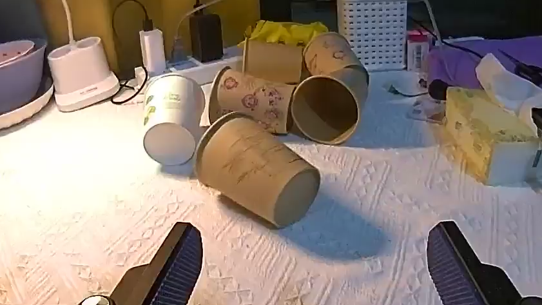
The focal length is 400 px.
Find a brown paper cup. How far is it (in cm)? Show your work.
Position in the image: (239, 160)
Opposite edges: (202, 136), (312, 202)
Size in pixels = √((312 − 202)² + (202 − 136)²) = 128 px
Physical size ≈ 10.0 cm
Depth = focal length × physical size / size in pixels = 400 × 10.0 / 128 = 31.2 cm
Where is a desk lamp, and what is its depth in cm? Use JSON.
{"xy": [81, 73], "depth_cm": 52.0}
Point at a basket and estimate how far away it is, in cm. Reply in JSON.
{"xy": [371, 24], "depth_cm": 56.2}
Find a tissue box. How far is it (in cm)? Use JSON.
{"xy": [497, 149], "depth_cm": 32.0}
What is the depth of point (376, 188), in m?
0.344
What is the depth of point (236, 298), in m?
0.239
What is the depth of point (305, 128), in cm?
42.3
